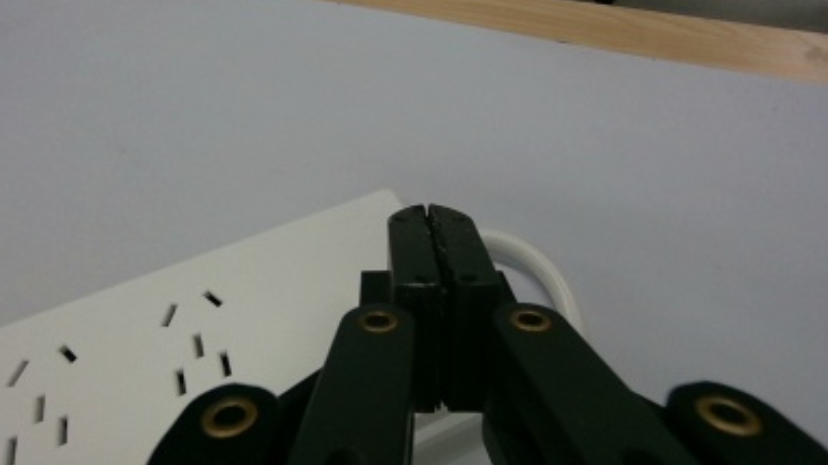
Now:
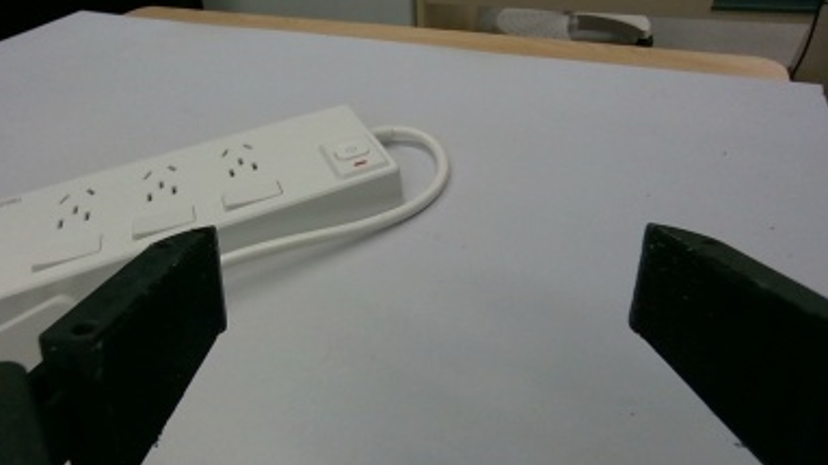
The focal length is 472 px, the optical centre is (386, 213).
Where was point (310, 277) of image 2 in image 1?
out of view
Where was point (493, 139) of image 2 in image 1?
[646, 251]
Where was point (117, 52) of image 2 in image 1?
[31, 23]
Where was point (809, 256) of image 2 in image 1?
out of view
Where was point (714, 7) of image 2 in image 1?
out of view
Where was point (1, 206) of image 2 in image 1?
out of view
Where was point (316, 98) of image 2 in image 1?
[329, 133]
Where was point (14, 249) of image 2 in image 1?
out of view
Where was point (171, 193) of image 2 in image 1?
[57, 441]
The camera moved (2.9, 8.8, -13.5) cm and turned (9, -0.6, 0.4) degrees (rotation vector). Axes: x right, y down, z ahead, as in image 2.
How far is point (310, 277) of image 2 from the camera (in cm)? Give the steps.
In image 1: out of view, so can't triangulate
Estimated depth ≈ 22.3 cm
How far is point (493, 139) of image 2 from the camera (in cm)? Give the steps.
In image 1: (646, 251)
Lens distortion: small
Without the rotation = (646, 251) rotated by (-9, 0.6, -0.4) degrees = (660, 326)
Parallax in y = 326 − 139 = 187 px
Pixels from centre = 326 − 213 = 113 px
Depth = (focal length × move down − pixels from centre × move ahead) / parallax = (472 × 8.8 − 113 × (-13.5)) / 187 = (4153.6 − (-1525.5)) / 187 = 5679.1 / 187 = 30.4 cm
